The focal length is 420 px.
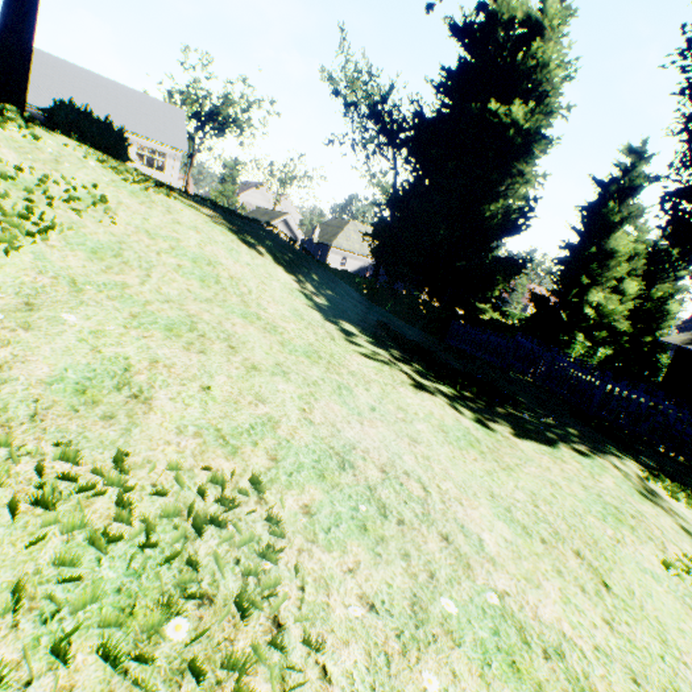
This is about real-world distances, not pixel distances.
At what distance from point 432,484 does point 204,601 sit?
1884 millimetres

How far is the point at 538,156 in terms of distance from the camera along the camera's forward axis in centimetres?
3075

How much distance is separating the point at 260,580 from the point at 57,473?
3.33ft

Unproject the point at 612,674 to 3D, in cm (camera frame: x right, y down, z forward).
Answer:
(134, 166, 205)

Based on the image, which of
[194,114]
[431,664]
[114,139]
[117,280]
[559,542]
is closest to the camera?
[431,664]

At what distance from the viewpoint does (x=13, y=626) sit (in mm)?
1234

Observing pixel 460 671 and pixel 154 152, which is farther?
pixel 154 152

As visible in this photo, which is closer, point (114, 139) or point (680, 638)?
point (680, 638)

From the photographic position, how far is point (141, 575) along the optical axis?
155 centimetres

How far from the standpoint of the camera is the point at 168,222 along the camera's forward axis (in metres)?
6.46

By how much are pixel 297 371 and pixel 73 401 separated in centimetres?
198

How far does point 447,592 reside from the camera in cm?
204

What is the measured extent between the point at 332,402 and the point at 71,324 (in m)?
2.09

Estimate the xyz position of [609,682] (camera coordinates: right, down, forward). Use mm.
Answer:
(1292, 1650, 1989)

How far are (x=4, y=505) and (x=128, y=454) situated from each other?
54 cm

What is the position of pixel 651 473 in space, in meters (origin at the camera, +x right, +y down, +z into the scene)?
(4.39, 1.85, 5.95)

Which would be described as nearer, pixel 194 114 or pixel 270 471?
pixel 270 471

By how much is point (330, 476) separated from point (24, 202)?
456 centimetres

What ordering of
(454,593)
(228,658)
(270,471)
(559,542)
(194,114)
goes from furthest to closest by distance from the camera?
(194,114)
(559,542)
(270,471)
(454,593)
(228,658)

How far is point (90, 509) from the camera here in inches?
64.2

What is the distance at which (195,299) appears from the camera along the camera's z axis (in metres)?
4.77

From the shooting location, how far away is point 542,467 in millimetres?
4414

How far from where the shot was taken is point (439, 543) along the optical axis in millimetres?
2380
